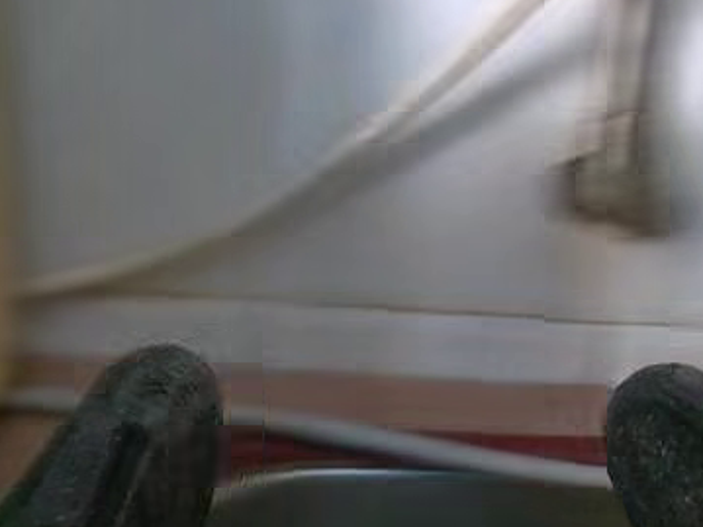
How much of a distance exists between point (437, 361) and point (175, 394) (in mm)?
344

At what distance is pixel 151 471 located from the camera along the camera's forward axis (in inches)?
2.82

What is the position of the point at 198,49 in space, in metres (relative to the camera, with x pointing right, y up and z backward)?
(-0.071, 0.099, -0.375)

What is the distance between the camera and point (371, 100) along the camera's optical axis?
0.39m

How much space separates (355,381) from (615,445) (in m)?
0.31

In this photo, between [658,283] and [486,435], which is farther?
[658,283]

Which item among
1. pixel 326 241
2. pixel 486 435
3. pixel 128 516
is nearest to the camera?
pixel 128 516

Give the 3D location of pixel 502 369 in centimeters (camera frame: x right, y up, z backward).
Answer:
(8.2, -5.8, -42.5)

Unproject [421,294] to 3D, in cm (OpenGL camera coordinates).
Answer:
(3.7, -1.7, -41.4)

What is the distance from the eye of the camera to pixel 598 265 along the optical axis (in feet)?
1.36

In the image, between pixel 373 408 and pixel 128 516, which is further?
pixel 373 408

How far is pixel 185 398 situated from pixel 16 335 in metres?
0.34

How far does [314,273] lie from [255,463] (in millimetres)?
110

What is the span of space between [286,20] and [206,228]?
0.10 m

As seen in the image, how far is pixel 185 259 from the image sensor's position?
1.301 feet

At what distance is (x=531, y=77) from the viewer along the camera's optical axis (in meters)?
0.39

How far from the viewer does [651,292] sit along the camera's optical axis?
421 mm

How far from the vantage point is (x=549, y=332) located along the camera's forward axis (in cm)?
42.3

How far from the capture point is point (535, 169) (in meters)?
0.40

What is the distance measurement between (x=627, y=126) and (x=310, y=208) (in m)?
0.16

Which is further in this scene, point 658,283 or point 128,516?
point 658,283

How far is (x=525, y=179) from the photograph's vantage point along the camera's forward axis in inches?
15.69

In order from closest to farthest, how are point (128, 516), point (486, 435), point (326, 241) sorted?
point (128, 516) < point (486, 435) < point (326, 241)
